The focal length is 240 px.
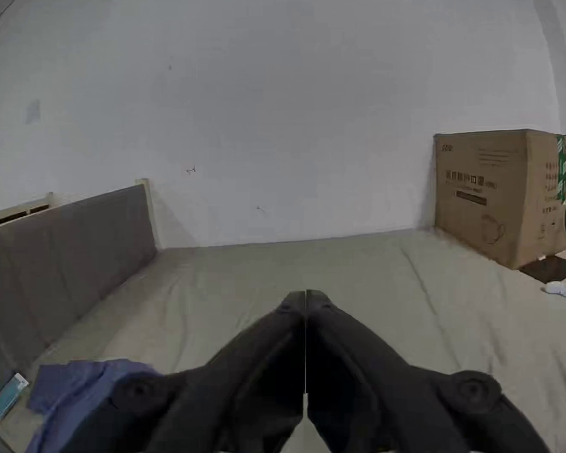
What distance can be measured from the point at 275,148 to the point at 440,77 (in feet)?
3.143

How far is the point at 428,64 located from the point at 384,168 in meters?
0.624

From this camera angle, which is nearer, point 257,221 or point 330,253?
point 330,253

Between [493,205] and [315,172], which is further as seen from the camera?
[315,172]

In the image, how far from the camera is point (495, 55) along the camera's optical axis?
79.4 centimetres

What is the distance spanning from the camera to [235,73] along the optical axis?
96.6 cm

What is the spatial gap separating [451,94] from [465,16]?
1.853 ft

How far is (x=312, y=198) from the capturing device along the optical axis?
1.136 metres

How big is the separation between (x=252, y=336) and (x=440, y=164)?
1291 mm

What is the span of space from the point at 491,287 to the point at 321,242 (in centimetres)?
74.0

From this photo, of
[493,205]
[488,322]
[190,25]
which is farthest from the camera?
[190,25]

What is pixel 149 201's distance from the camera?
1130 millimetres

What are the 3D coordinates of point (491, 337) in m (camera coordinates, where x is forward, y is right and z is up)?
(0.382, 0.464, -0.279)

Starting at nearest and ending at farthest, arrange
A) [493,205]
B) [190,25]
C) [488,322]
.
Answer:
[488,322] < [493,205] < [190,25]

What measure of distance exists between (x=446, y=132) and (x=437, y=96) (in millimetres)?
202

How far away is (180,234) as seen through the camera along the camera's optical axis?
3.967 ft

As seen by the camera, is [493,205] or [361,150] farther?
[361,150]

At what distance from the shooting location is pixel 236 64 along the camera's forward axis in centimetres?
95.2

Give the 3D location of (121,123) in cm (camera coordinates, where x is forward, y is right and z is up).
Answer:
(104.1, -88.6, 51.9)

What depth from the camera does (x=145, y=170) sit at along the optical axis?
1.114 m

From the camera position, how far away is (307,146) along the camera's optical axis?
41.93 inches

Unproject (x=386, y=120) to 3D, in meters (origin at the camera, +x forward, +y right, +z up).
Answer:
(1.009, 0.493, 0.504)

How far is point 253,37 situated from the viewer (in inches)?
35.59
